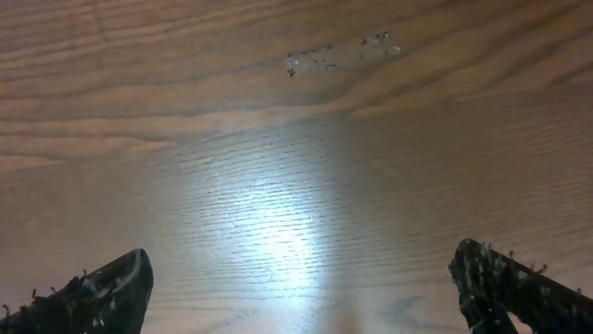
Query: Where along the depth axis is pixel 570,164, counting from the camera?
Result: Somewhere near 23.2 centimeters.
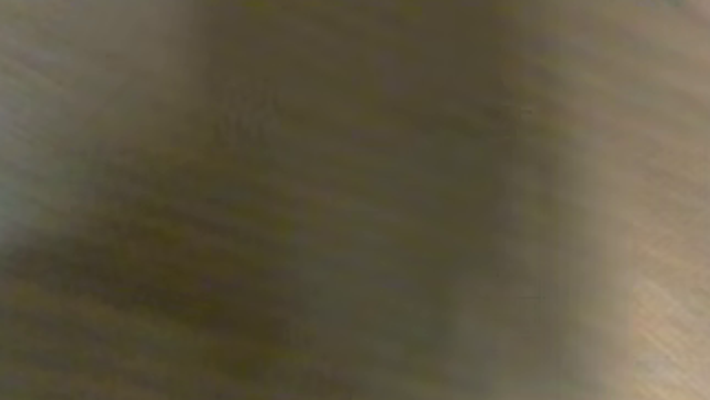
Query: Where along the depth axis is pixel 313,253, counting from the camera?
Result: Somewhere near 11.2 centimeters.
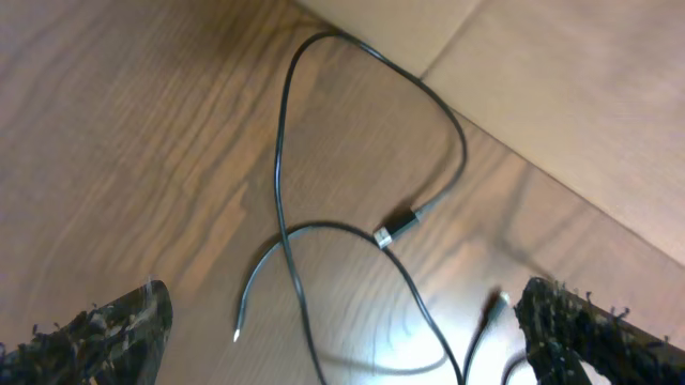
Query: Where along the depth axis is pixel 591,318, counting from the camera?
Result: Somewhere near 6.9 centimeters.
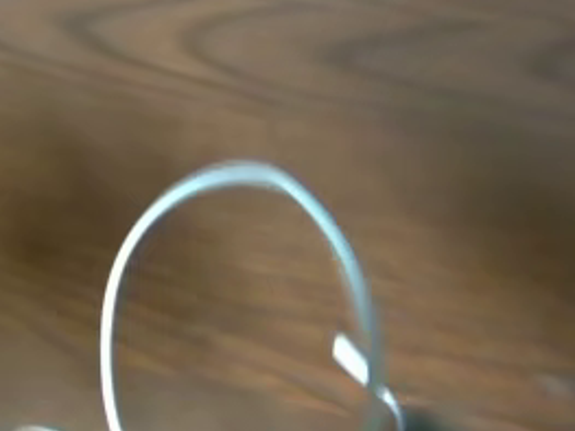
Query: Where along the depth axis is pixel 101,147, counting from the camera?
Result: Somewhere near 49.7 centimeters.
